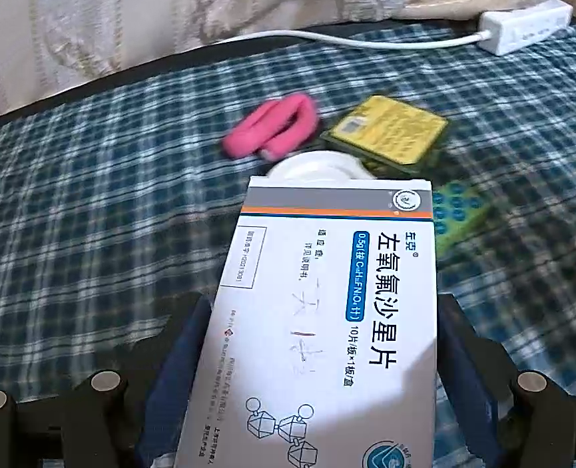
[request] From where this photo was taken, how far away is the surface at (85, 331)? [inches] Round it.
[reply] 8 inches.
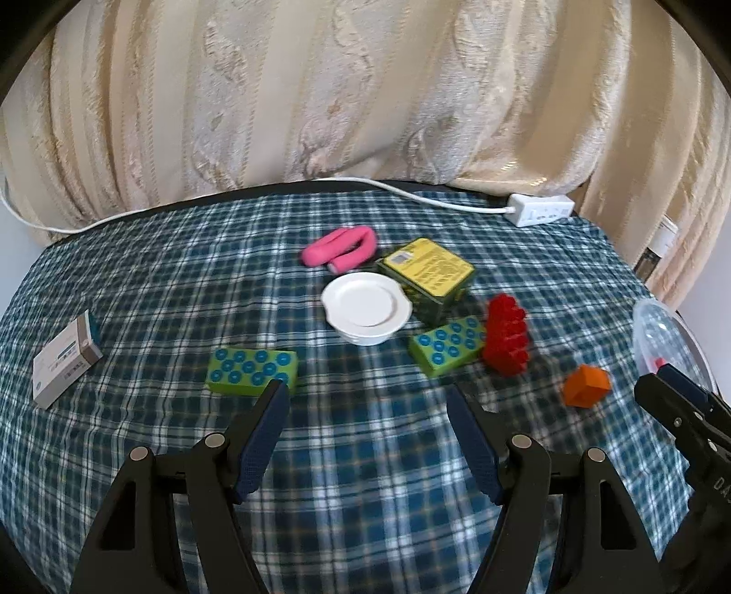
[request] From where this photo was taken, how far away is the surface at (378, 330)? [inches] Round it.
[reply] 8 inches.
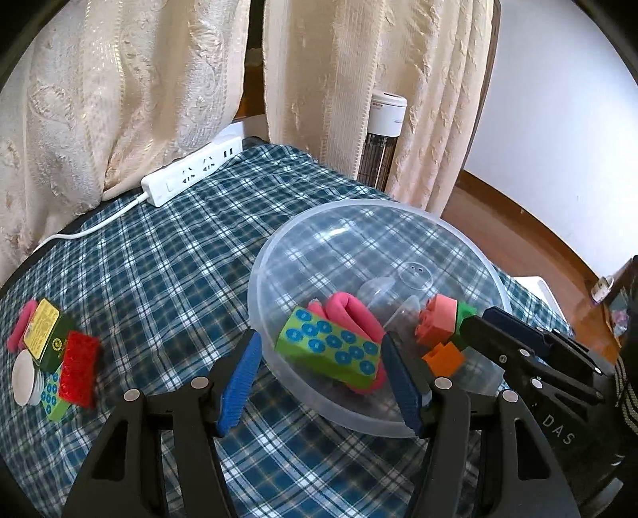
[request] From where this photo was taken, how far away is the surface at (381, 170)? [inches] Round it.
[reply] 23 inches.
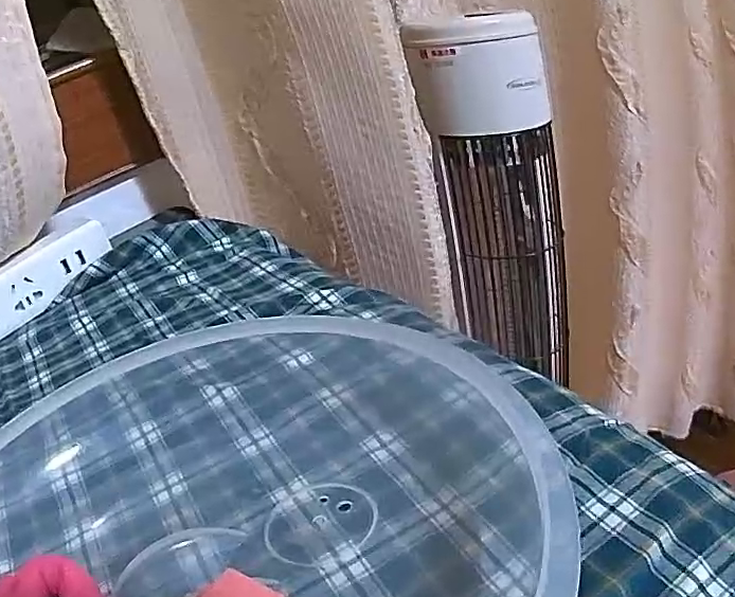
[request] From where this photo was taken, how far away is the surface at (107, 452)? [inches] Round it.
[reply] 10 inches.
